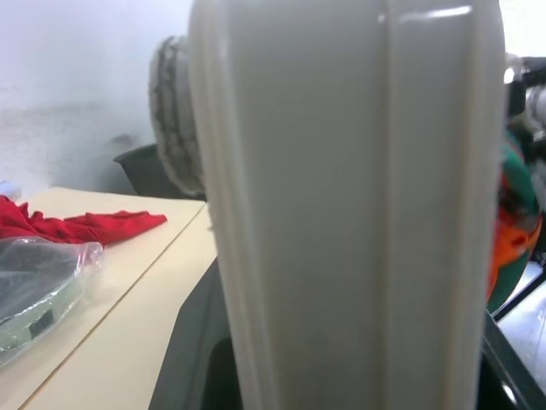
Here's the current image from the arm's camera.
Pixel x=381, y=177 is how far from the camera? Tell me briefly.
2.3 inches from the camera.
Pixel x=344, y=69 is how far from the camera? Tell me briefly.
2.1 inches from the camera.
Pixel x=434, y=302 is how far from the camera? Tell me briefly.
2.4 inches from the camera.
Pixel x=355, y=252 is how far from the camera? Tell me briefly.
2.4 inches from the camera.
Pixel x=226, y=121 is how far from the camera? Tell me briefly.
2.2 inches from the camera.
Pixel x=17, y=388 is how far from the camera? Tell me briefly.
11.7 inches from the camera.
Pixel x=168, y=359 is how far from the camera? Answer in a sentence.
The camera is 2.5 inches from pixel x=168, y=359.
